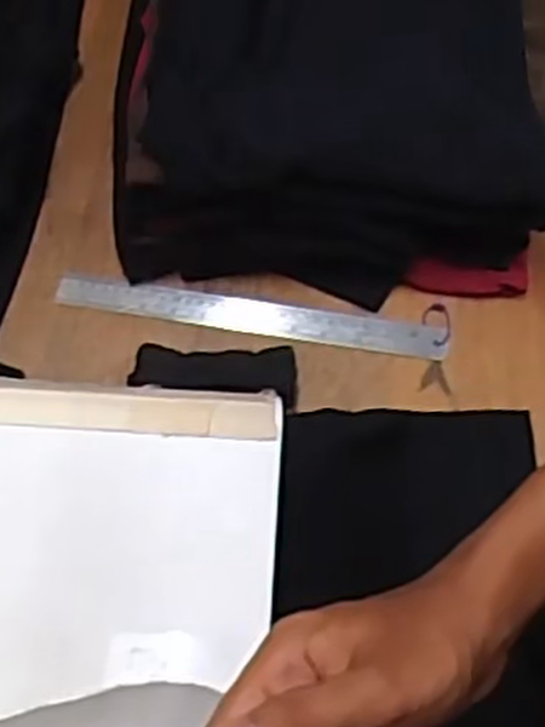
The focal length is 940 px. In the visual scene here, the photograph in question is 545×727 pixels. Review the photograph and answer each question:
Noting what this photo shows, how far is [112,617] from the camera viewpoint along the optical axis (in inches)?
21.44

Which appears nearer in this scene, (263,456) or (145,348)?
(263,456)

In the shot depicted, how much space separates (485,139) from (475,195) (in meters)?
0.07

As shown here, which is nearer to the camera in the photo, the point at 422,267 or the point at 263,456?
the point at 263,456

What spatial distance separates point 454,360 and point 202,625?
330 millimetres

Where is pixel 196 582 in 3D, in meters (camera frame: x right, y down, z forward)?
(-0.040, 0.114, 0.552)

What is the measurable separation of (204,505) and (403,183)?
0.30m

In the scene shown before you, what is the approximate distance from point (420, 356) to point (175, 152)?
0.852 ft

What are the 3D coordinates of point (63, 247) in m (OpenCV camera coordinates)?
(-0.179, -0.101, 0.818)

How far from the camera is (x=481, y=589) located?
427 millimetres

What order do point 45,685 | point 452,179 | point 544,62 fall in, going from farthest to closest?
point 544,62, point 452,179, point 45,685

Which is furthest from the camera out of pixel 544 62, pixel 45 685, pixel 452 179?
pixel 544 62

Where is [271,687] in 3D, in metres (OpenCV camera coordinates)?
(0.001, 0.123, 0.405)

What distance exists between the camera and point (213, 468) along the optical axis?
1.893ft

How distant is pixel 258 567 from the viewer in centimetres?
55.3

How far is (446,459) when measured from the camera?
0.74 meters

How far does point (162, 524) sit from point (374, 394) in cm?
25.8

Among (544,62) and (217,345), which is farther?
(544,62)

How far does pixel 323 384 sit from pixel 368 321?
0.217 ft

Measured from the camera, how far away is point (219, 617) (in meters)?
0.54

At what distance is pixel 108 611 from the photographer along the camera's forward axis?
54.6 cm

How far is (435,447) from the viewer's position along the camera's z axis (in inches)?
29.35

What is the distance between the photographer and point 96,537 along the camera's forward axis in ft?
1.84
